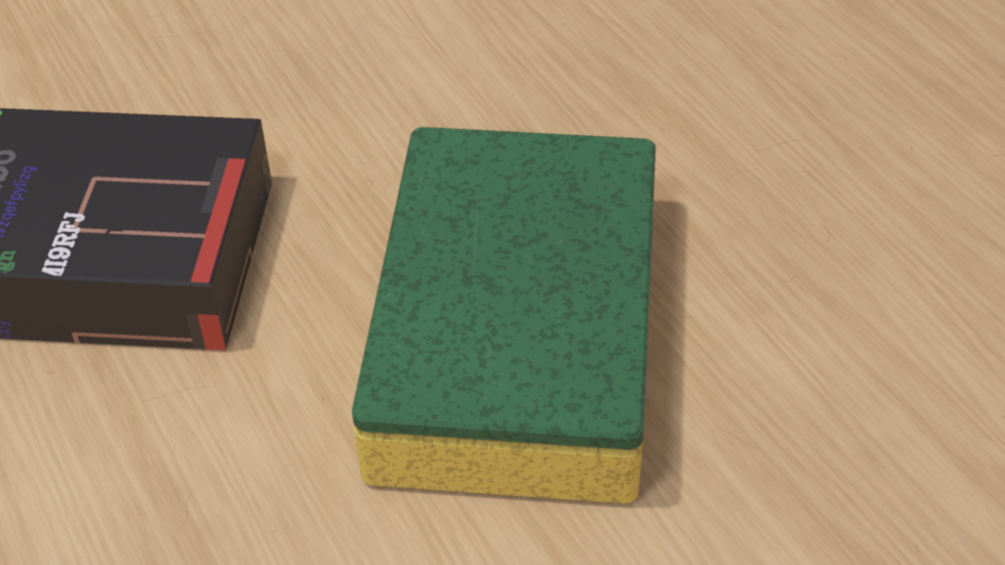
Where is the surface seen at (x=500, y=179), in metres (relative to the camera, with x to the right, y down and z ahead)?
(-0.001, -0.029, 0.417)

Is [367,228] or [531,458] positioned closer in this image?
[531,458]

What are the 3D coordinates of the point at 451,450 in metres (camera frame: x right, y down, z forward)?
(-0.012, 0.041, 0.365)

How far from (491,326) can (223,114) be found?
0.492 feet

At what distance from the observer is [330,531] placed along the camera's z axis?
37.2 cm

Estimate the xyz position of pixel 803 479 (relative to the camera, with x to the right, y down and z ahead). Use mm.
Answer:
(76, 50, 380)

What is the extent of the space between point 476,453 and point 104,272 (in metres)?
0.113

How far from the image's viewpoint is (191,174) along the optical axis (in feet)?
1.387

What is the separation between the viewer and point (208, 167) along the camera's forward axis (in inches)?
16.72

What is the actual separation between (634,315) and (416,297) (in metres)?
0.056

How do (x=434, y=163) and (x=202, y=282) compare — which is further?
(x=434, y=163)

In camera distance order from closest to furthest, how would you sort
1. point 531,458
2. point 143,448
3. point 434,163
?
point 531,458
point 143,448
point 434,163

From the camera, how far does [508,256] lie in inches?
15.59

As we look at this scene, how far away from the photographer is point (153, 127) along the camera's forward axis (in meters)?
0.437

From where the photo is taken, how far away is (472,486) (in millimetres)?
375

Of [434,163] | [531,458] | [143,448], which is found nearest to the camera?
[531,458]

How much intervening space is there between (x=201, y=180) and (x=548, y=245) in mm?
101

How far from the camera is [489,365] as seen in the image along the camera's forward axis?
37.0 centimetres

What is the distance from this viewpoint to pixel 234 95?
0.489 meters

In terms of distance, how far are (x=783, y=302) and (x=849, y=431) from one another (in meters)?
0.047

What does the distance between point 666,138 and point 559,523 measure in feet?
0.487

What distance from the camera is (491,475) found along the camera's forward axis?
0.371 meters

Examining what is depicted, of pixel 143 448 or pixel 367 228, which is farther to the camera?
pixel 367 228
